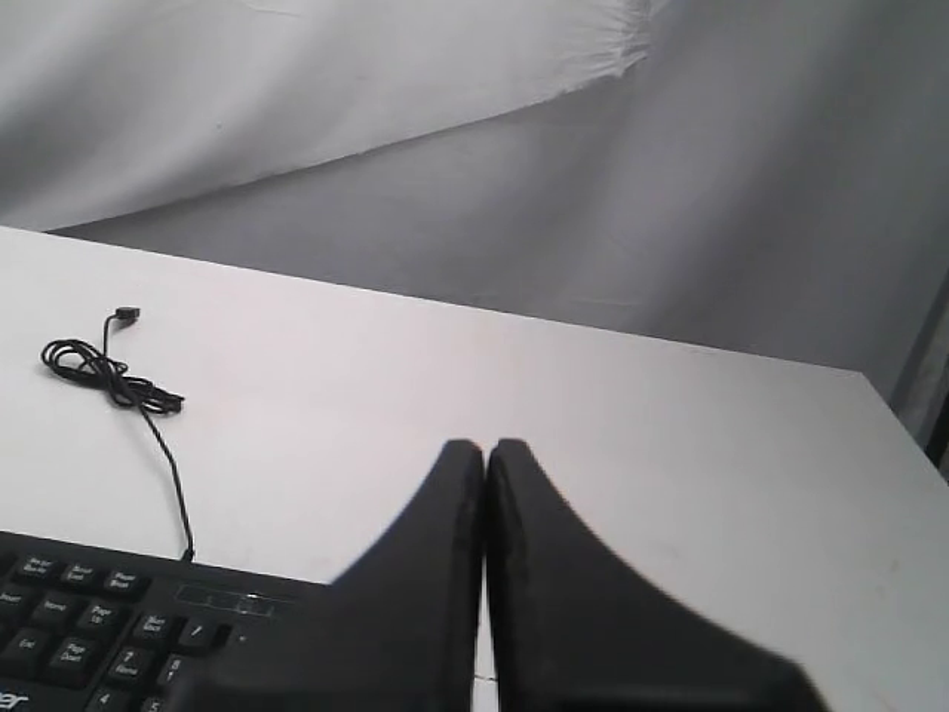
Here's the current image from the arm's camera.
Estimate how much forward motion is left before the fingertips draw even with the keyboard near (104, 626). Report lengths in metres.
0.143 metres.

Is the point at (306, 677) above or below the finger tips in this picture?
Below.

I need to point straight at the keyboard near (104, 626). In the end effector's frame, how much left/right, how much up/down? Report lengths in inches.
Left: 6.0 inches, down: 5.9 inches.

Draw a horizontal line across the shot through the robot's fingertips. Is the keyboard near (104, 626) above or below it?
Below.

